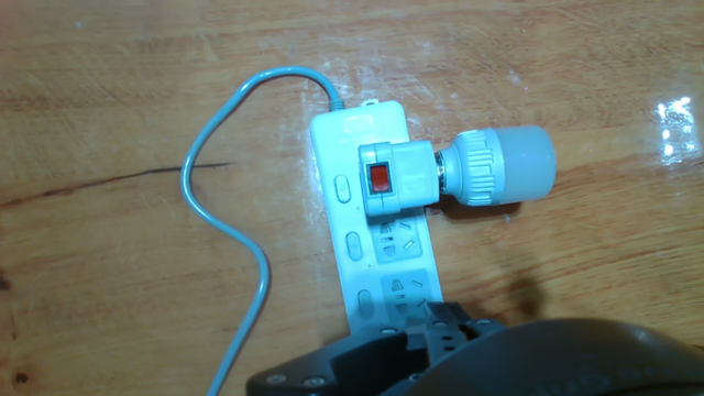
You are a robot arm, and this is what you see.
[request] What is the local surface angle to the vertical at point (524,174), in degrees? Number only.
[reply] 70
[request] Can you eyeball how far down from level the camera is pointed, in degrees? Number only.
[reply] 87
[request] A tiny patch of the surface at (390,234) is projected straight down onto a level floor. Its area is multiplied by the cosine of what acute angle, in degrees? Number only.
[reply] 4
